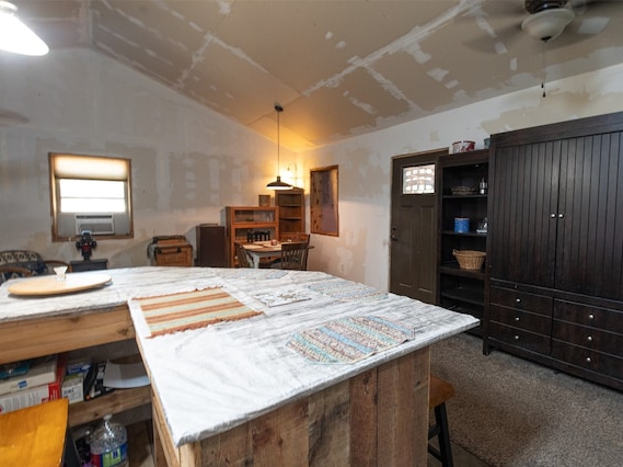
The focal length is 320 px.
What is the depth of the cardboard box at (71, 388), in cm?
149.8
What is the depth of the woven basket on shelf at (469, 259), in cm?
309.6
